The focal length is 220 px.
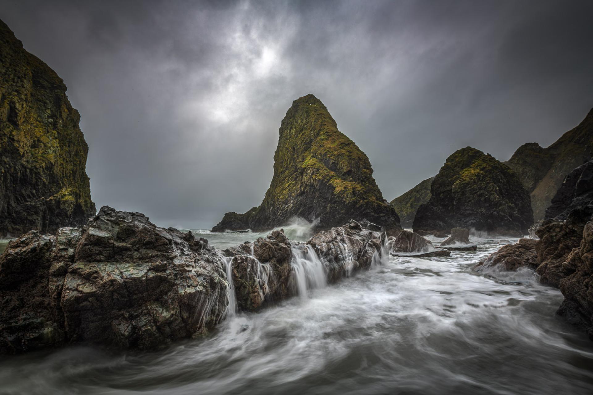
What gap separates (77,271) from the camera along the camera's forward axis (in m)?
2.89

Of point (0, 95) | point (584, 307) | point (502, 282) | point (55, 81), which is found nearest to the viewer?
point (584, 307)

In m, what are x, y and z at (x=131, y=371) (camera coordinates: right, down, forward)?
(-2.00, 2.11, 2.64)

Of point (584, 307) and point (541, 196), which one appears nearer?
point (584, 307)

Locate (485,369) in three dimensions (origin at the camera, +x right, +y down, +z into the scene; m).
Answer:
(2.22, 2.03, 2.57)

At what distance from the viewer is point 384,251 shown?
988cm

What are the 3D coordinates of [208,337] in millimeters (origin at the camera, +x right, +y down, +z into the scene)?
(-1368, 2188, 3408)

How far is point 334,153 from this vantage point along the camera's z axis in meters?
37.2

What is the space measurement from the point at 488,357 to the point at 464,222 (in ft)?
118

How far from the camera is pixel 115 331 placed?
110 inches

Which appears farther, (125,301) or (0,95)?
(0,95)

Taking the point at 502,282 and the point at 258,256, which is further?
the point at 502,282

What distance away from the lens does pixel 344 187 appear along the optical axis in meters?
31.3

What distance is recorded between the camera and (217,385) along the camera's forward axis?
2.55 meters

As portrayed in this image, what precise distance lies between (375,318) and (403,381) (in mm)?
1873

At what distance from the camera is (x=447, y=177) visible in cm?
3853

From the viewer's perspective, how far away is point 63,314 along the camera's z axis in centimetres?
279

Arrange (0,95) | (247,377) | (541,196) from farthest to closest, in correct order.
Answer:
(541,196)
(0,95)
(247,377)

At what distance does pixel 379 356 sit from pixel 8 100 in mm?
37034

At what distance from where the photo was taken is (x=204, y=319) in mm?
3469

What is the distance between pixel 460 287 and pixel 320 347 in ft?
15.9

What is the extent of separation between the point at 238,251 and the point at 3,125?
104ft

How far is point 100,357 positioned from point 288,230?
32.4 meters
